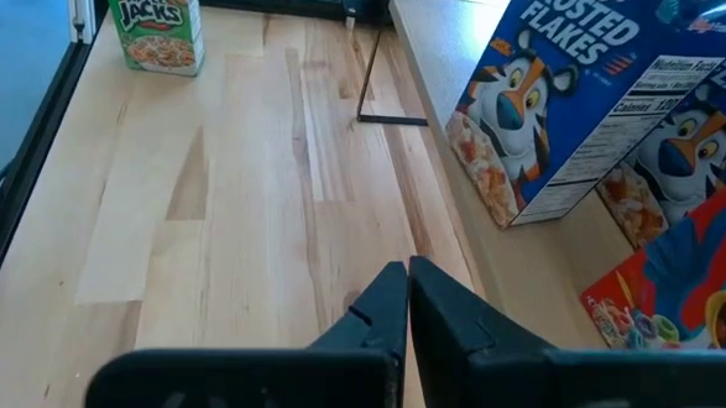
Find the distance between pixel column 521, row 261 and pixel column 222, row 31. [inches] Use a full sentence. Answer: The actual distance between pixel column 521, row 261 and pixel column 222, row 31 is close to 19.0 inches.
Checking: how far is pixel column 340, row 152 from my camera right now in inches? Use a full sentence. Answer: Relative to the camera, pixel column 340, row 152 sits at a depth of 16.6 inches.
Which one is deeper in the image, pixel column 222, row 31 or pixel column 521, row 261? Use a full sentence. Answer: Of pixel column 521, row 261 and pixel column 222, row 31, the more distant from the viewpoint is pixel column 222, row 31.
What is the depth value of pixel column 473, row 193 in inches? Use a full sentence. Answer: The depth of pixel column 473, row 193 is 8.5 inches.
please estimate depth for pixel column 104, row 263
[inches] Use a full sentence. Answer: From the lens, pixel column 104, row 263 is about 11.9 inches away.
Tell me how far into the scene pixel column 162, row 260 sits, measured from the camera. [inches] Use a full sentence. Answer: From where the picture was taken, pixel column 162, row 260 is about 12.3 inches away.
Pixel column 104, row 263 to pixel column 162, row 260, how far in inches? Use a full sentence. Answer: The straight-line distance between pixel column 104, row 263 and pixel column 162, row 260 is 1.6 inches.
